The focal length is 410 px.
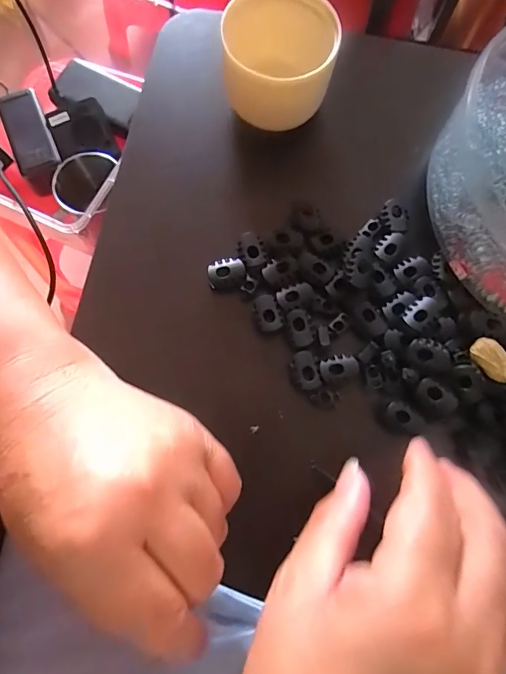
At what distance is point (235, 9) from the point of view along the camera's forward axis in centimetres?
23.1

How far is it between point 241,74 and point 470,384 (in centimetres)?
21.0

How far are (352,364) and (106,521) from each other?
14.7 cm

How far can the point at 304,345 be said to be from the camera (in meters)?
0.228

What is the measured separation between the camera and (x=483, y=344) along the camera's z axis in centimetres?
21.9

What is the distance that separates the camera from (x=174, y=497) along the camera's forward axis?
0.148m

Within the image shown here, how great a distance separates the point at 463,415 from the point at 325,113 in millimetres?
277

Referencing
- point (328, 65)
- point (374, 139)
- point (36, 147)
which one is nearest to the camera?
point (328, 65)

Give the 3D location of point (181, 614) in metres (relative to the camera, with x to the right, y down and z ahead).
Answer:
(-0.025, 0.097, 0.144)

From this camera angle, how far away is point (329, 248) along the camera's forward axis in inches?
9.61

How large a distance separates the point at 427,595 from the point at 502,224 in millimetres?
181

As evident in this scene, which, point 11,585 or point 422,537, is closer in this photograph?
point 422,537

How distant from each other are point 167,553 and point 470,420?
176 millimetres

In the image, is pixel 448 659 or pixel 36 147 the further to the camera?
pixel 36 147

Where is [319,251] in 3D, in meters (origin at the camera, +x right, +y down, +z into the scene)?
(0.039, -0.051, 0.244)

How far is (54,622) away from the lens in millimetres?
200

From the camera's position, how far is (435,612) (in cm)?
12.0

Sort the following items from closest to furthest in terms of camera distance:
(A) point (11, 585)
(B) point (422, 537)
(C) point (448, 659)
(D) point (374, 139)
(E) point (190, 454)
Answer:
(C) point (448, 659) → (B) point (422, 537) → (E) point (190, 454) → (A) point (11, 585) → (D) point (374, 139)

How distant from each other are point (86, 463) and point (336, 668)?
0.101 m

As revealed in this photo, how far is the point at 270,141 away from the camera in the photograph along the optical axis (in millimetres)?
379

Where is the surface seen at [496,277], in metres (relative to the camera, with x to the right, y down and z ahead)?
(0.137, -0.033, 0.231)

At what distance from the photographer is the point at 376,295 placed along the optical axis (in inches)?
9.32

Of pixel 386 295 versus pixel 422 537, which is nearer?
pixel 422 537
